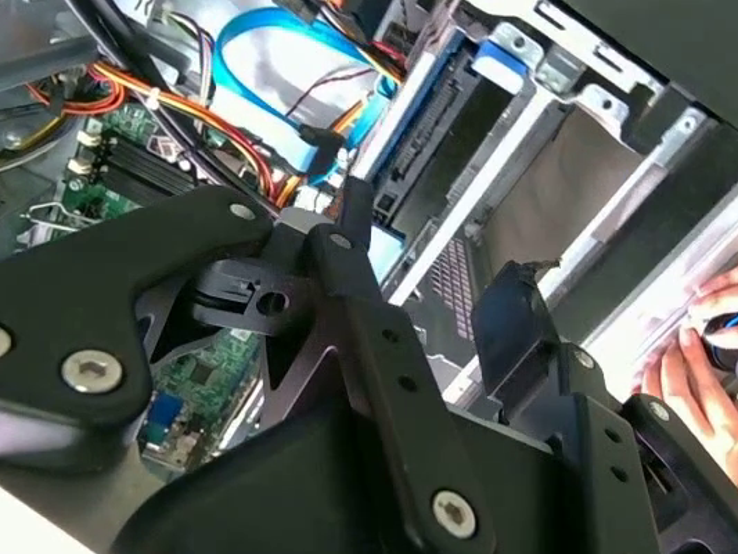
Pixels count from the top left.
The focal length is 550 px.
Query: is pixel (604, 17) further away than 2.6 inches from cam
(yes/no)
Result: yes
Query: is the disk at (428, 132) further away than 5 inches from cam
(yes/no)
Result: yes
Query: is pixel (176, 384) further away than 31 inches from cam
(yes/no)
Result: no
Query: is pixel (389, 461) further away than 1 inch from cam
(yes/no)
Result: yes
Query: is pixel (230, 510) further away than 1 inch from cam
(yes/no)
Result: yes
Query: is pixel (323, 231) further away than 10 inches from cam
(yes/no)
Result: no
